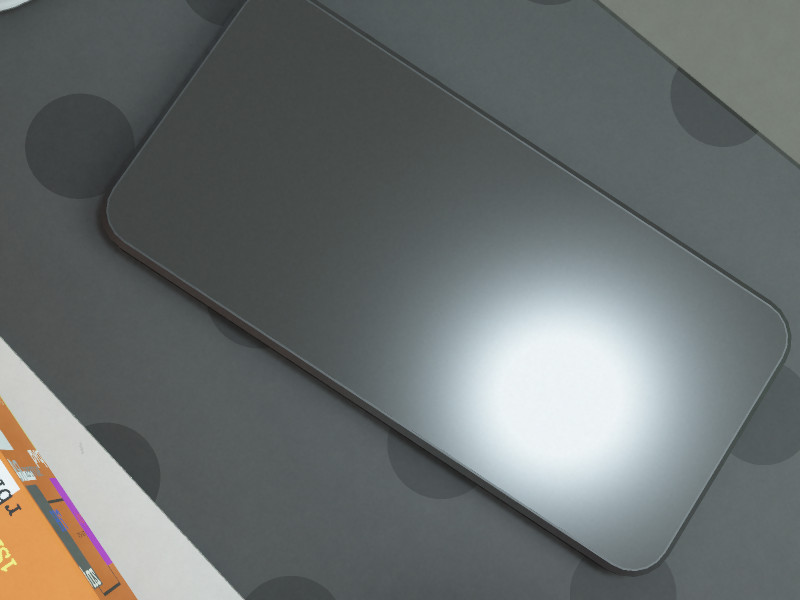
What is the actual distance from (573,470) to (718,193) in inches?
3.19

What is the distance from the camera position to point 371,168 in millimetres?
308

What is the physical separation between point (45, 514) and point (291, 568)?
66 millimetres

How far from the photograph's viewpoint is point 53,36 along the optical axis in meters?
0.314

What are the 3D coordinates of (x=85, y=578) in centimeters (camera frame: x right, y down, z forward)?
(-6.4, 5.7, 25.8)

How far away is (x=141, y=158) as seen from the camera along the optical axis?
304 millimetres

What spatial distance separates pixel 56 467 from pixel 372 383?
0.077 meters

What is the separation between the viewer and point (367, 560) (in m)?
0.305

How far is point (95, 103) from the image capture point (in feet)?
1.027

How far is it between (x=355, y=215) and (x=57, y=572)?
10.8 cm

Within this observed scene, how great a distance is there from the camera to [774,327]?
0.312 meters

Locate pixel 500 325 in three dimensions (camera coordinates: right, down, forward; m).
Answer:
(0.024, 0.006, 0.306)

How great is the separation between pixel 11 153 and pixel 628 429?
0.539 ft

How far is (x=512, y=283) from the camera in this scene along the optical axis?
12.11 inches

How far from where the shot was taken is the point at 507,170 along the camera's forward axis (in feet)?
1.020

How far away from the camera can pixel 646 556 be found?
302 millimetres

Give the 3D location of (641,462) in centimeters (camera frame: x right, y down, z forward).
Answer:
(5.8, 3.9, 30.5)
